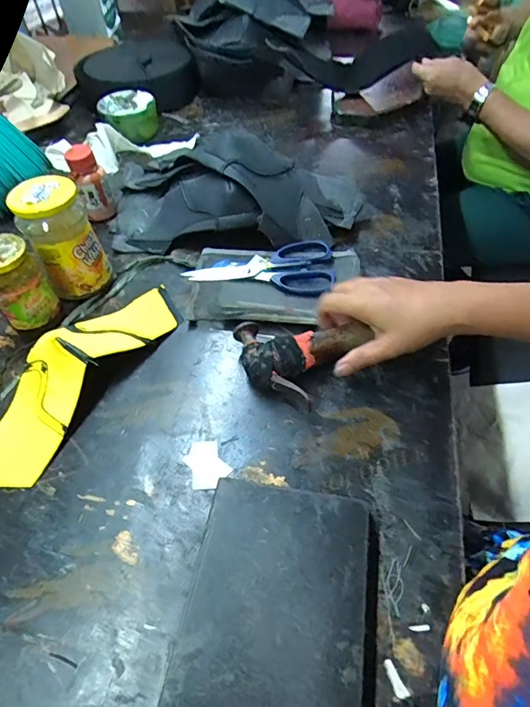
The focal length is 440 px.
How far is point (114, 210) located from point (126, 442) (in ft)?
1.272

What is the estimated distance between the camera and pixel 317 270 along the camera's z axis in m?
0.545

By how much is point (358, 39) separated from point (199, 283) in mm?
915

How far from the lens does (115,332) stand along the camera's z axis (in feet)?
1.600

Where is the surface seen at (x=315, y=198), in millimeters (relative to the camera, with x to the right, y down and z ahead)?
(70, -214, 602)

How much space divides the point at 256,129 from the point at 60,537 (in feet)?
2.529

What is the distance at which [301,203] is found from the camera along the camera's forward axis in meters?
0.592

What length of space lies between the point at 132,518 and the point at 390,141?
730 millimetres

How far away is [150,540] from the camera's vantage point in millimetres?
373

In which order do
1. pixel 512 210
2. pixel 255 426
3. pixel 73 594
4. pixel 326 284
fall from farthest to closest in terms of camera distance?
1. pixel 512 210
2. pixel 326 284
3. pixel 255 426
4. pixel 73 594

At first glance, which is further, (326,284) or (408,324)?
(326,284)

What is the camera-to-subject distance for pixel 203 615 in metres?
0.317

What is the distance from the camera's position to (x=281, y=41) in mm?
870

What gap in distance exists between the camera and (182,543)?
37.0 centimetres

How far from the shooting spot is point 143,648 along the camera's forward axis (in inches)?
12.78

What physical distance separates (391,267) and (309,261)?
10.9cm

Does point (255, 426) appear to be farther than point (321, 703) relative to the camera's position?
Yes

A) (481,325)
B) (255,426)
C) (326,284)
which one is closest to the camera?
(481,325)

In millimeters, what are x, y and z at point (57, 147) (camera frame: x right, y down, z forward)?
(-364, -361, 767)

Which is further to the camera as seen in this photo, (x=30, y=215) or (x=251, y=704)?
(x=30, y=215)

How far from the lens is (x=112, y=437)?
43.7cm

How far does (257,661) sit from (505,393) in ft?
1.817

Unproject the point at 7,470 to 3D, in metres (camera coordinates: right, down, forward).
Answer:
(-0.246, 0.112, 0.415)
